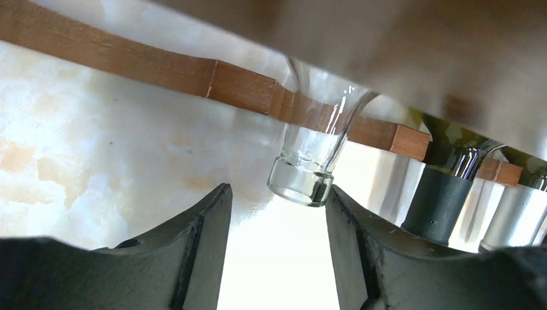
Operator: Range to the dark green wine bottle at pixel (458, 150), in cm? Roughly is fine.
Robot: Approximately 16 centimeters.
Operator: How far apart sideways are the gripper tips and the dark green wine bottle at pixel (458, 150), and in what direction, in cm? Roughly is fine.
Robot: 11 centimeters right.
